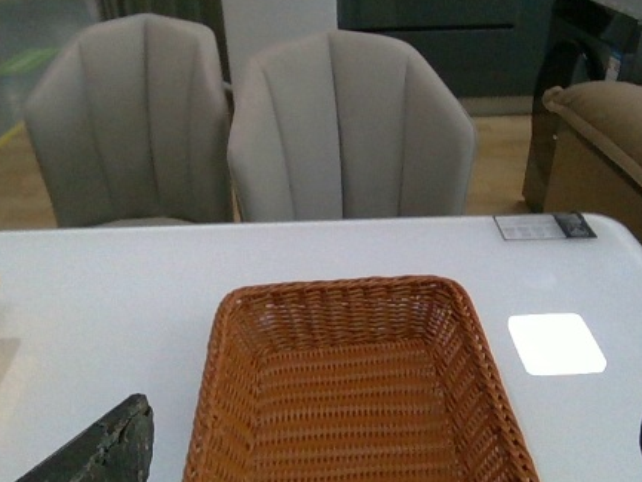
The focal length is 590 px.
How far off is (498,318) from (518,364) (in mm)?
80

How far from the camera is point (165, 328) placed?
665mm

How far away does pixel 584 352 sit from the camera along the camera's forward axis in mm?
607

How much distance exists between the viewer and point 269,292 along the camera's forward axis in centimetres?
59.5

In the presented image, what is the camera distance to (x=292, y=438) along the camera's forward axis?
0.502 meters

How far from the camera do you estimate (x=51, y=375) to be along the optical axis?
0.607 m

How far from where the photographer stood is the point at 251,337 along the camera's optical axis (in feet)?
1.927

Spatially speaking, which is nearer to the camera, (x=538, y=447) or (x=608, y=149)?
(x=538, y=447)

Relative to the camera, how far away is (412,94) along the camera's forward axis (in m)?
1.042

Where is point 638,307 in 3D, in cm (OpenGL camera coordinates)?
(37.8, -7.9, -67.9)

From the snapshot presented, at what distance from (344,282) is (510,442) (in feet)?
0.792

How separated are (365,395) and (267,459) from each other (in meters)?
0.112

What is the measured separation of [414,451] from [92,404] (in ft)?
1.021

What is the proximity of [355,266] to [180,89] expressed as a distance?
0.685 metres

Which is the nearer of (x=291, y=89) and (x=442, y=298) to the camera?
(x=442, y=298)

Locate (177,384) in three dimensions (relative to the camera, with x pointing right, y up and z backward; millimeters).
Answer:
(-142, -143, -583)

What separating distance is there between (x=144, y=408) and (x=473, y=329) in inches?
17.93

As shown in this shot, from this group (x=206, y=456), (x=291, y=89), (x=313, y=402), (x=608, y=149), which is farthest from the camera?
(x=608, y=149)

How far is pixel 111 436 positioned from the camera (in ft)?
0.277

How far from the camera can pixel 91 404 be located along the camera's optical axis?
56.9 cm

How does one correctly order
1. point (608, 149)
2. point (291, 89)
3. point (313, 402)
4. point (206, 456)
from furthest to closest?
point (608, 149), point (291, 89), point (313, 402), point (206, 456)

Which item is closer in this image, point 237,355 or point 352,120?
point 237,355

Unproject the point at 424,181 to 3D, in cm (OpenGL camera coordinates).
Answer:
(18.9, 10.7, -107.4)
